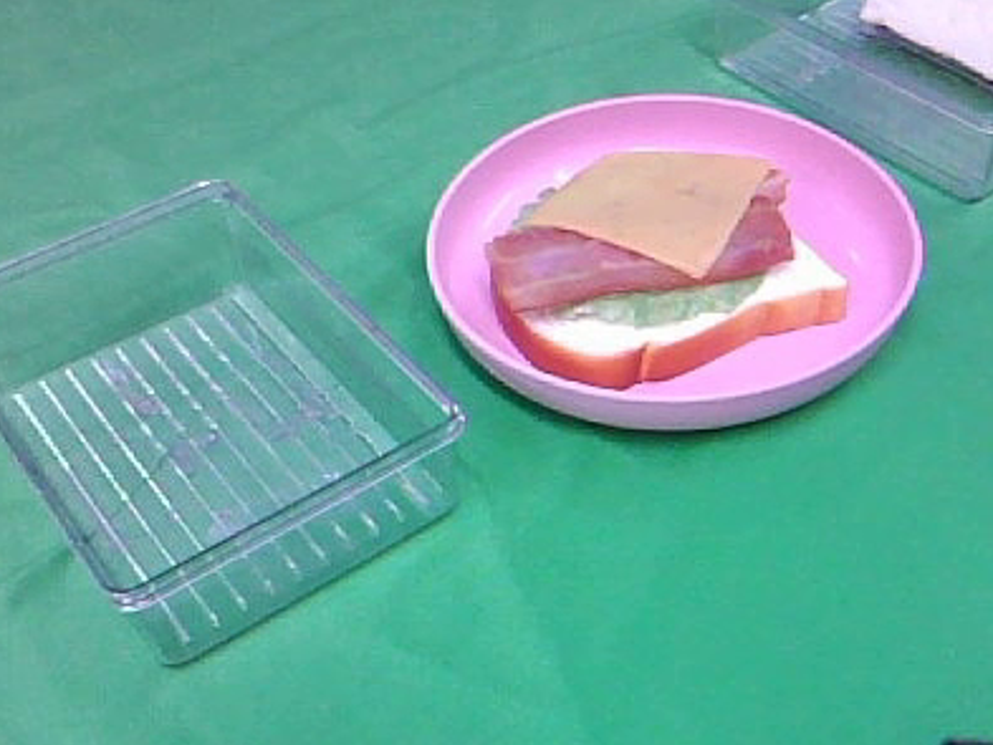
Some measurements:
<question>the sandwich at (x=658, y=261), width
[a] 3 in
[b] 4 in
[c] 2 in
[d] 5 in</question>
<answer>d</answer>
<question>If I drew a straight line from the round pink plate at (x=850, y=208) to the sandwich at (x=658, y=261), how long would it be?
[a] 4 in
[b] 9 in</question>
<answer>a</answer>
